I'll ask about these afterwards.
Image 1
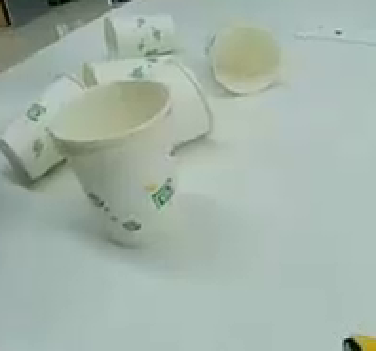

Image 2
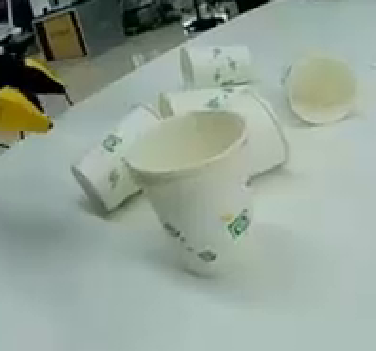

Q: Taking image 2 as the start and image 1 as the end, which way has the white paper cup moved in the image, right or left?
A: left
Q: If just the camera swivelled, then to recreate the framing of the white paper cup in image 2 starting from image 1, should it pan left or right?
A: left
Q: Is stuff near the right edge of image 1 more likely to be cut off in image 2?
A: yes
